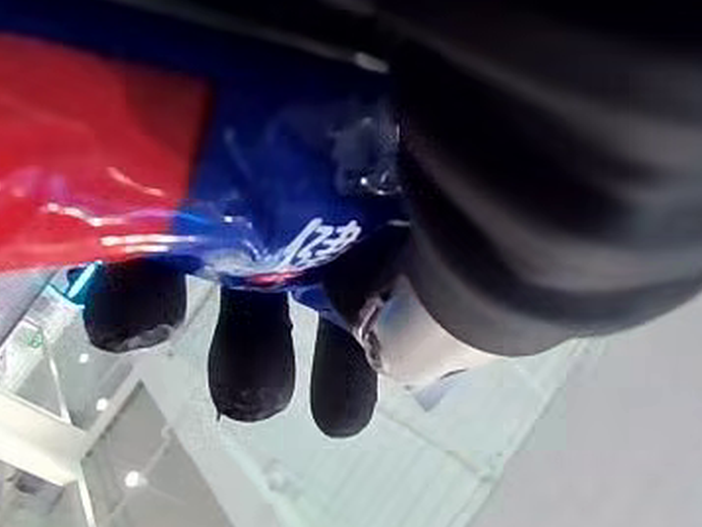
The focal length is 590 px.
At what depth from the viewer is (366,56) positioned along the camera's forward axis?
9.0cm

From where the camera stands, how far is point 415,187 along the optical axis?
82mm

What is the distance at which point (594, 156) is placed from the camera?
0.065 m

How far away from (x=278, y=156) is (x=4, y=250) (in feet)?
0.122

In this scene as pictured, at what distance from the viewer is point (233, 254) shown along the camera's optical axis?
90 mm

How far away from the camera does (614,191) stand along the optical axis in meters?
0.067

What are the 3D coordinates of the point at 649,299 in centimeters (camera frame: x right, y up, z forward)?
(4.2, -0.6, 8.7)

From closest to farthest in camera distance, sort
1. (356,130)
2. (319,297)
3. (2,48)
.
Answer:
(2,48) → (356,130) → (319,297)

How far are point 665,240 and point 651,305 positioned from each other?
1.9 cm

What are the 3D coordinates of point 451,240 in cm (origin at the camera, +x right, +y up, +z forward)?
(1.4, 0.3, 8.3)

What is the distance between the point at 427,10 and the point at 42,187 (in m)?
0.045

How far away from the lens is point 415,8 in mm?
64

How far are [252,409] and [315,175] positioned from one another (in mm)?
80

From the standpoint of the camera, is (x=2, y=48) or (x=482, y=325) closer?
(x=2, y=48)

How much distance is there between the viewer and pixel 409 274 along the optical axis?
0.098 m

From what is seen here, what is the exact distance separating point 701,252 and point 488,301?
0.027m

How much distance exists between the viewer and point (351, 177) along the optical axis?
96mm

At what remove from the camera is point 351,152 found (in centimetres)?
9.4

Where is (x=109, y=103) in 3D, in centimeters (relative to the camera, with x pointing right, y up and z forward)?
(-2.7, 1.8, 6.7)

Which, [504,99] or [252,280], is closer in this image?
[504,99]

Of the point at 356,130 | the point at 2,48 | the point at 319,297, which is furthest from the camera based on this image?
the point at 319,297

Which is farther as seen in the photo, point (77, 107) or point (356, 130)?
point (356, 130)
